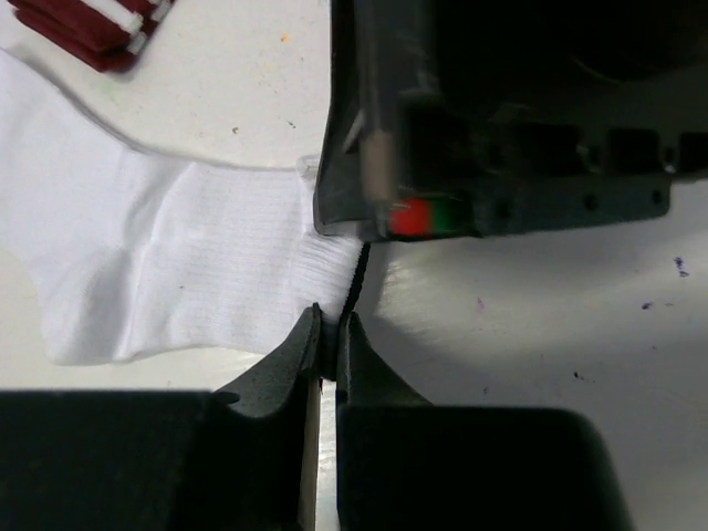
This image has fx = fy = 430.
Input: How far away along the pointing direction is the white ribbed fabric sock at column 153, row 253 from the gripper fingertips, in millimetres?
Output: 42 millimetres.
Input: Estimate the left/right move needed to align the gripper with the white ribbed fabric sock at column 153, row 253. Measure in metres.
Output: Left: 0.082 metres.
